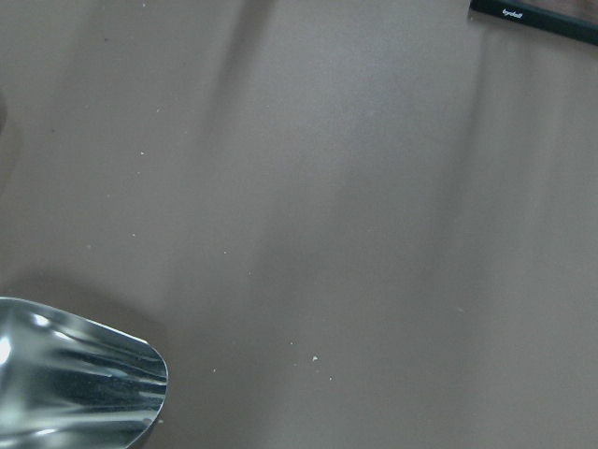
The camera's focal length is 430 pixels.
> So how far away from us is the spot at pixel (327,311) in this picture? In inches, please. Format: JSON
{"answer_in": 12.3}
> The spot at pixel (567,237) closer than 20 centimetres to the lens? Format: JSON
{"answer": false}
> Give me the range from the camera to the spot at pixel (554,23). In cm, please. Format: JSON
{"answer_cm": 34.5}
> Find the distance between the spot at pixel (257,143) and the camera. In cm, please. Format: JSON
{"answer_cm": 33.6}
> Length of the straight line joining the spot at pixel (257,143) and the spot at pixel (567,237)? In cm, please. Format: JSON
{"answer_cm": 24.3}
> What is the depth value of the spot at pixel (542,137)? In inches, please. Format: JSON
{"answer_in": 13.2}
